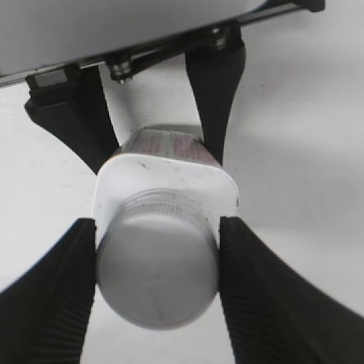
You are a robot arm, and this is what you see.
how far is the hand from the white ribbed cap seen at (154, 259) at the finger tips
~9 millimeters
